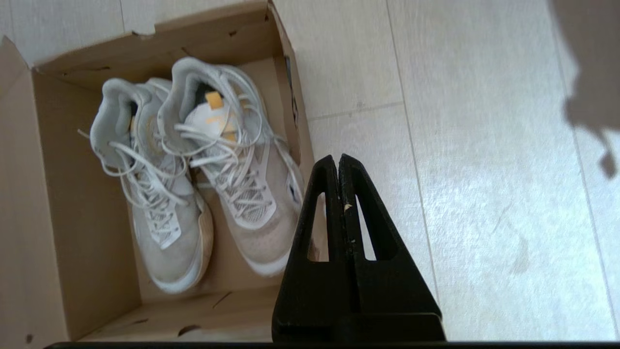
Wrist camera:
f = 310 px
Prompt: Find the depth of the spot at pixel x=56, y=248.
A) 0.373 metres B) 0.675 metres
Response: A

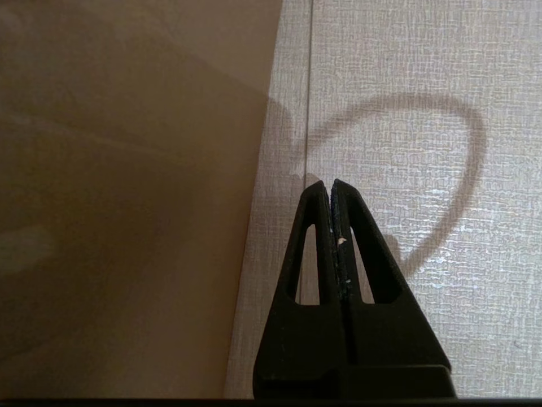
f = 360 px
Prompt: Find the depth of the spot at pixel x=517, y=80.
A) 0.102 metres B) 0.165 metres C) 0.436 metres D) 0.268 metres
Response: B

